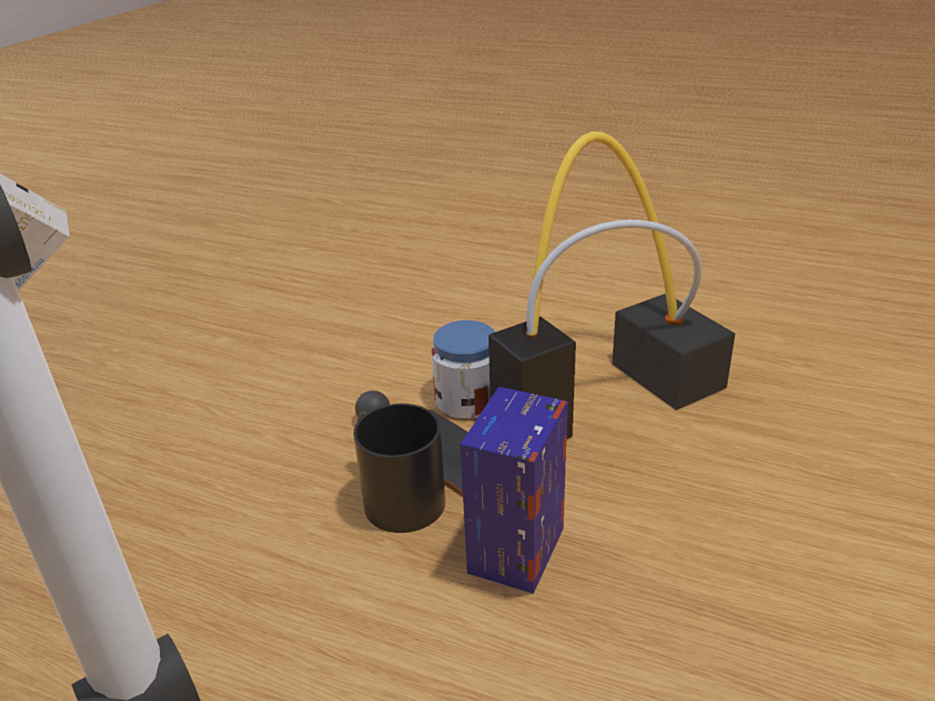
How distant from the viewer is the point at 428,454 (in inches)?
32.46

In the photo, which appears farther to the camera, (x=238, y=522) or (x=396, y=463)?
(x=238, y=522)

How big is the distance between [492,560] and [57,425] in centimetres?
44.3

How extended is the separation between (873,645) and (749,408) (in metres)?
0.345

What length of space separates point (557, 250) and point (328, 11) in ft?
8.827

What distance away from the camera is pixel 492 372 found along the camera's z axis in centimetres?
94.9

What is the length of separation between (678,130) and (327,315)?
3.416 ft

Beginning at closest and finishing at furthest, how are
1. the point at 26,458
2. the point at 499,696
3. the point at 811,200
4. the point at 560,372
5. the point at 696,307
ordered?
the point at 26,458 → the point at 499,696 → the point at 560,372 → the point at 696,307 → the point at 811,200

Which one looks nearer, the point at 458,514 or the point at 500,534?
the point at 500,534

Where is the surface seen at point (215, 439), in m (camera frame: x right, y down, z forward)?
(-0.302, 0.107, 1.006)

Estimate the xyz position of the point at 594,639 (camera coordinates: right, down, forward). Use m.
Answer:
(0.113, 0.256, 0.744)

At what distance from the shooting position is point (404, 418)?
88.9 centimetres

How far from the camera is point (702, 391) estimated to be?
3.370 feet

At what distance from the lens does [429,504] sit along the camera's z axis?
2.811 feet

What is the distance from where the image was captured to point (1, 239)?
0.410 m

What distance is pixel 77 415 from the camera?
1.057 m

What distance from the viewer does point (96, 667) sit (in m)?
0.494
